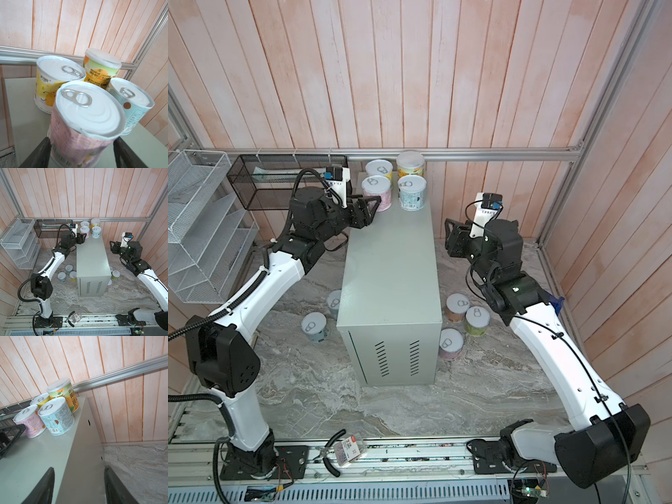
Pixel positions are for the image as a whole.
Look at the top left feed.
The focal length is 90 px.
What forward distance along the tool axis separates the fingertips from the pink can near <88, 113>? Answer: approximately 0.6cm
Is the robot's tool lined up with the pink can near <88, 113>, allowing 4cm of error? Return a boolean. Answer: true
